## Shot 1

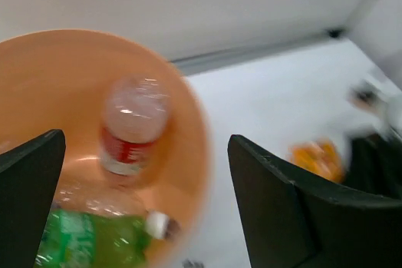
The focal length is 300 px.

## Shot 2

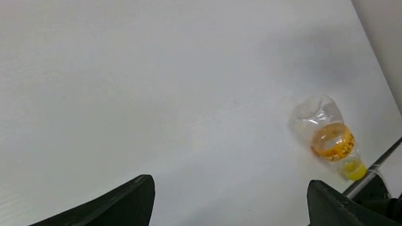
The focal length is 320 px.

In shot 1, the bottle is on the left.
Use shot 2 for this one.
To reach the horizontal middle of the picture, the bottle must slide left.
